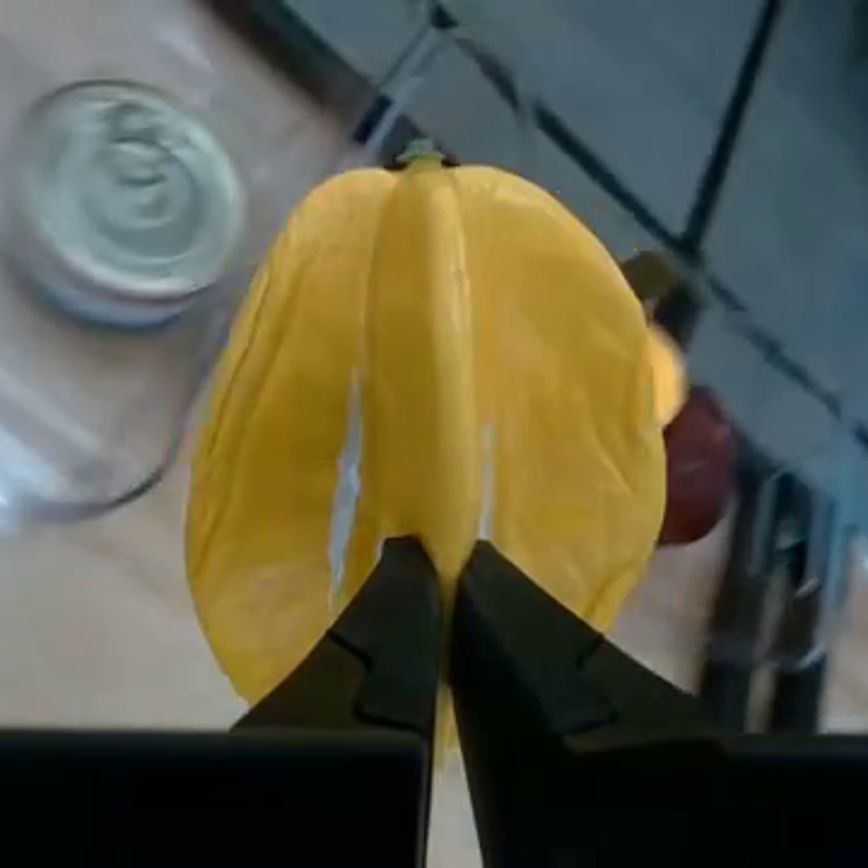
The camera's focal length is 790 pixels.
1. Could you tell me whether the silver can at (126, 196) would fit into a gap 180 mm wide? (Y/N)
Y
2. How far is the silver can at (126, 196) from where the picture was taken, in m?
I'd estimate 0.280 m.
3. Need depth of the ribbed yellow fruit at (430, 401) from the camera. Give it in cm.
The depth is 10.7 cm.
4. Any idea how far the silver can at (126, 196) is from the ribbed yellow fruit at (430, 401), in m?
About 0.213 m.
